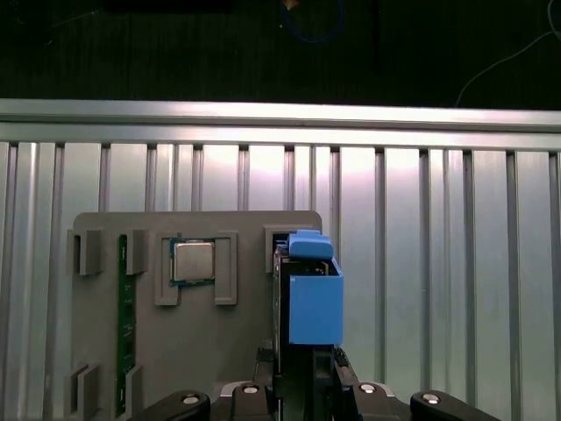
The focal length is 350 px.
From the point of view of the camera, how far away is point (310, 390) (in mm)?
130

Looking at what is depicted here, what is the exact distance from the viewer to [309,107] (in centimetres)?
30.2

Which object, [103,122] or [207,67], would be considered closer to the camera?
[103,122]

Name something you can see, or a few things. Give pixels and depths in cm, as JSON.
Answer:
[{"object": "processor chip", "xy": [193, 260], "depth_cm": 27.6}, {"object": "green memory stick", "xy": [124, 324], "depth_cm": 26.3}]

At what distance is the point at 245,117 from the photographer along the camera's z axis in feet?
0.979

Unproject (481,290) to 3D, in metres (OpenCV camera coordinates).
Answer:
(0.175, 0.066, 0.299)

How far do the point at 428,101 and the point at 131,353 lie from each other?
1151mm

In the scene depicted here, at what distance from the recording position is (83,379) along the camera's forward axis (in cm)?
25.7

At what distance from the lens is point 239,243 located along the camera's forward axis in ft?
0.939

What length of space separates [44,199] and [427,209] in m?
0.330

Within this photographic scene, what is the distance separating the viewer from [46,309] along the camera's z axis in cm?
28.6

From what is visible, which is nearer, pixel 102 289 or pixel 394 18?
pixel 102 289

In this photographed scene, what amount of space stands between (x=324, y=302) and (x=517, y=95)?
4.448 feet

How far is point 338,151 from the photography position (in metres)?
0.305

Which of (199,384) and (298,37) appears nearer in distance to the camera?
(199,384)

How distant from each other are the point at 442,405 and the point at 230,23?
1.231 m

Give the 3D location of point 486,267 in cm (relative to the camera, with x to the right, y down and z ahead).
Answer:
(18.0, 4.7, 30.1)

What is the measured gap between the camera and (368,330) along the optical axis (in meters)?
0.294
